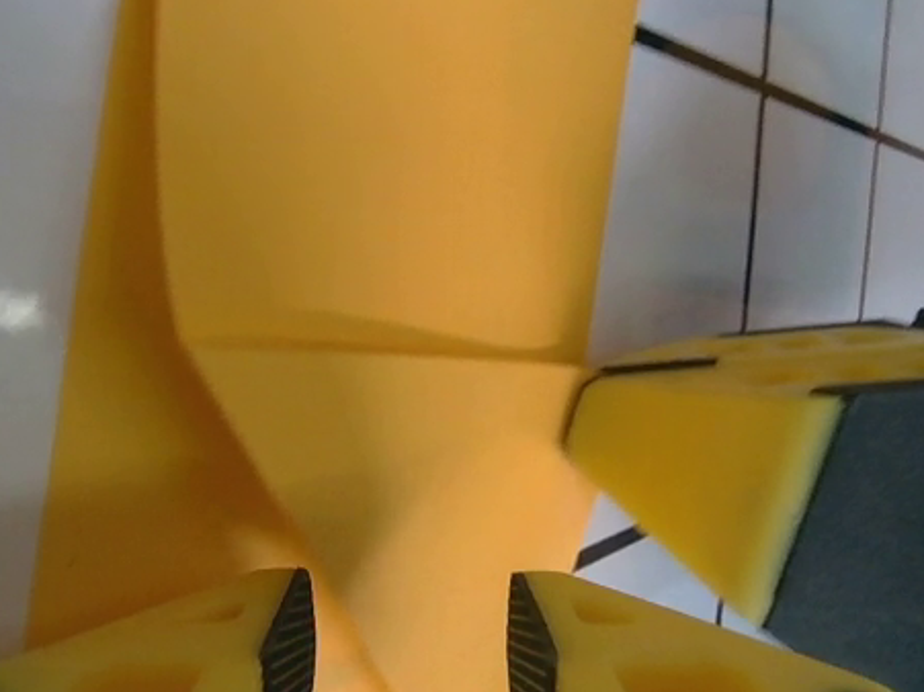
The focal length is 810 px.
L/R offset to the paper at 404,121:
1 millimeter to the left
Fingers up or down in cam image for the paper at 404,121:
up
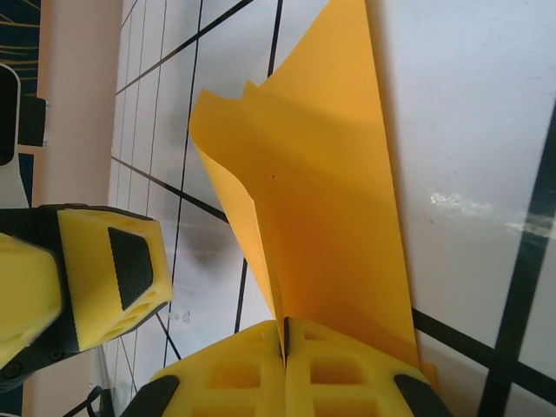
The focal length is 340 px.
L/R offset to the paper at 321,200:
11 millimeters to the right
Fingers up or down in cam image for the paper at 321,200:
up
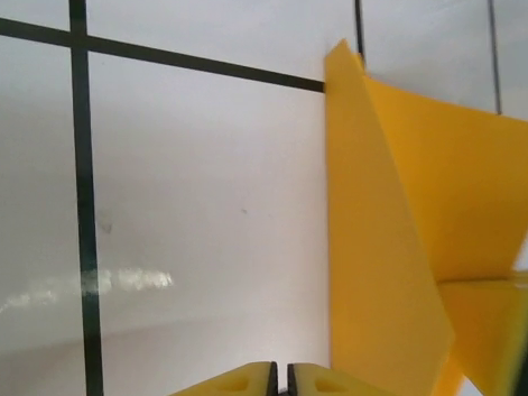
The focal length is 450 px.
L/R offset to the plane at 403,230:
34 millimeters to the right
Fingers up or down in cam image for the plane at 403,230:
up
